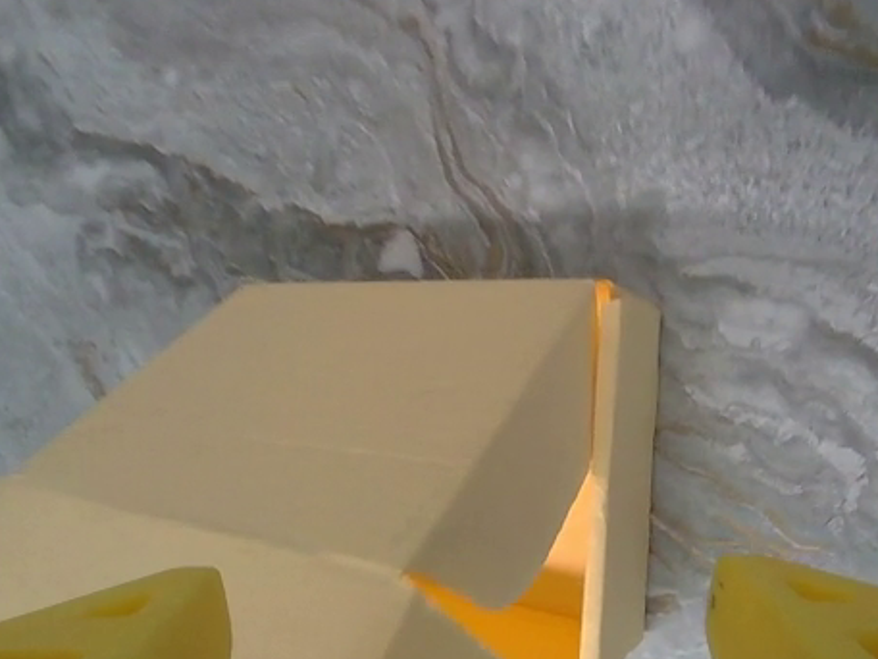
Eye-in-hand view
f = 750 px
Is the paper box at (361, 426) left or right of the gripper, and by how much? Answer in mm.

24 mm left

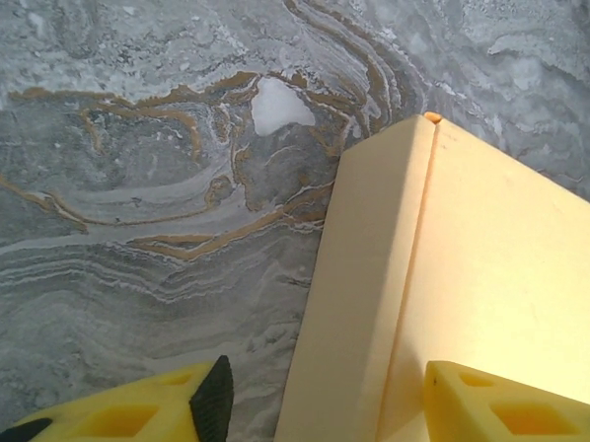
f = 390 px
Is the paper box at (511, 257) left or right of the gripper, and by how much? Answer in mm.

53 mm right

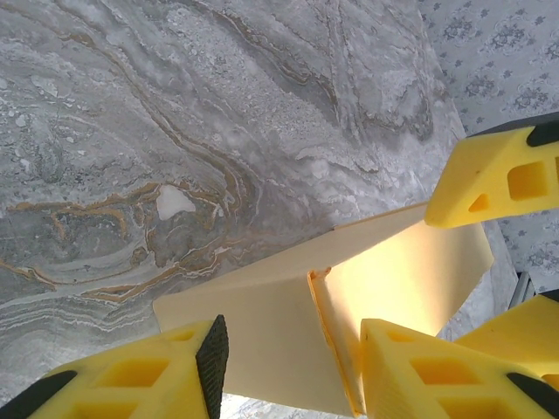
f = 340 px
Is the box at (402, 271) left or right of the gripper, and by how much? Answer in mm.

39 mm right

